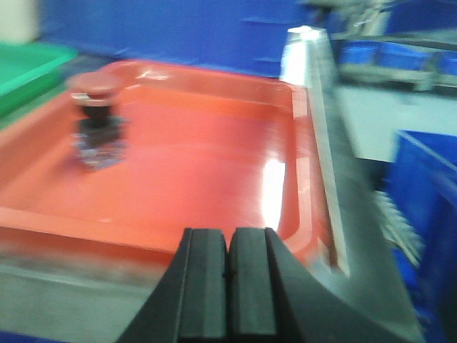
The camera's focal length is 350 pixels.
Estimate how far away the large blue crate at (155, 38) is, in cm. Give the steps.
Actual span ≈ 39.2 cm
Opposite edges: (42, 38), (285, 38)
Span in the image = 285 - 42 = 243 px
Depth = focal length · actual span / span in the image = 350 · 39.2 / 243 = 56.5 cm
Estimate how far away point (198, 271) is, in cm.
8.7
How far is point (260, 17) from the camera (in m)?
0.518
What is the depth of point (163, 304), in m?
0.075
